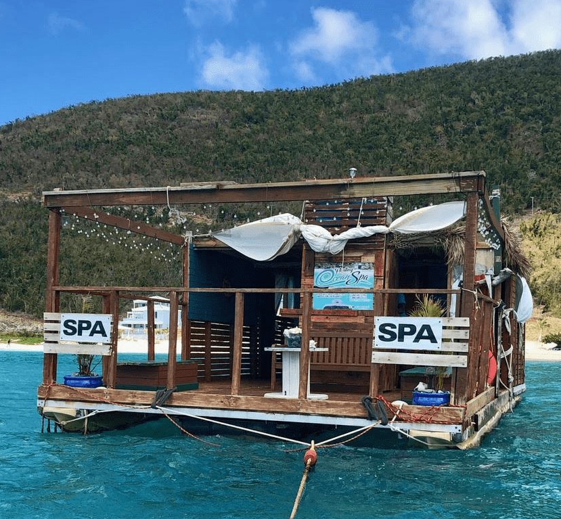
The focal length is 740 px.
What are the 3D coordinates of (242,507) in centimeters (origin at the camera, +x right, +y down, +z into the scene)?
(-37, 244, 722)

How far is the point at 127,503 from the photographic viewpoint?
746 centimetres

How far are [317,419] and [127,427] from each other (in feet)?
12.6

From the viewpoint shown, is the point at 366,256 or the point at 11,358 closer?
the point at 366,256

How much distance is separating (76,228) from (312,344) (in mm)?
37393

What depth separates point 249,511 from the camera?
7100 mm

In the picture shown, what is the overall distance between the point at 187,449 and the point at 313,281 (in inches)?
134

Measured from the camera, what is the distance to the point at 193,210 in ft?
177

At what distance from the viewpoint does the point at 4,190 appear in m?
69.0

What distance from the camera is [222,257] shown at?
14629mm

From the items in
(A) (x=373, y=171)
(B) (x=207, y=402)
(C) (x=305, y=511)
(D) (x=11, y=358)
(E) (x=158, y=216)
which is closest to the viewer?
(C) (x=305, y=511)

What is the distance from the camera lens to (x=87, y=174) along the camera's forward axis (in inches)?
2947

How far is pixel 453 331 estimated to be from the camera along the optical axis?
27.9ft

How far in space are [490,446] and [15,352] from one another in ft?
122

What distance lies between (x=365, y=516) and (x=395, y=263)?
5763 millimetres

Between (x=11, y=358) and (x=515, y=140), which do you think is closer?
(x=11, y=358)

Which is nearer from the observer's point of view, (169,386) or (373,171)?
(169,386)

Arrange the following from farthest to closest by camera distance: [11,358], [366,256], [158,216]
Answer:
1. [158,216]
2. [11,358]
3. [366,256]

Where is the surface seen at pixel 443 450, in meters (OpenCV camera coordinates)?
(2.09, 2.45, 9.35)

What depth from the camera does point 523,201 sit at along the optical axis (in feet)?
177

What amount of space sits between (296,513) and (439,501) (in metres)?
1.56

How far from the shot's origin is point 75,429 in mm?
10565

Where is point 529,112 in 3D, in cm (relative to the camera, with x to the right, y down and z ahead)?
(2428, -1431, 7168)
